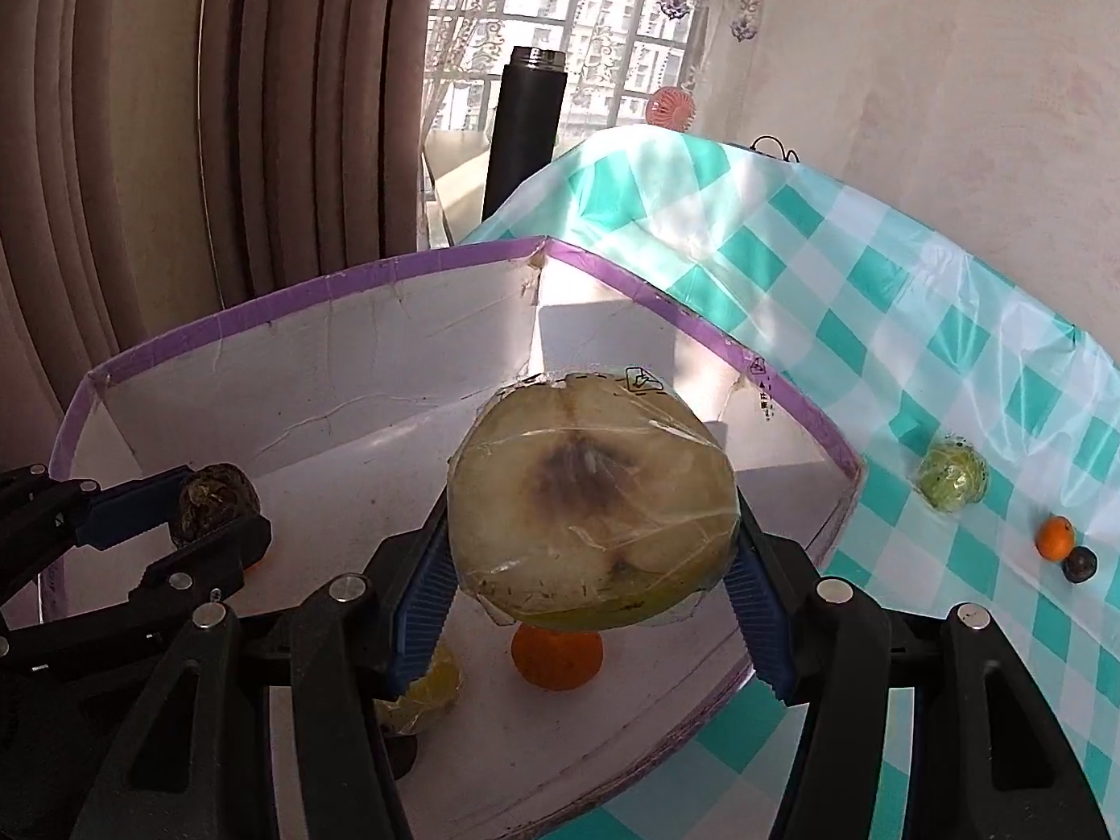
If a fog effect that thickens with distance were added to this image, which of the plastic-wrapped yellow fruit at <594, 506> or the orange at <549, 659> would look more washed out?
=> the orange
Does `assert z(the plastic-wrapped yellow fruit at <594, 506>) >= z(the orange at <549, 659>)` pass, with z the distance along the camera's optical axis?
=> no
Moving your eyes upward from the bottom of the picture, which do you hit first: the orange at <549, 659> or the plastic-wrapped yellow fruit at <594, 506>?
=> the orange
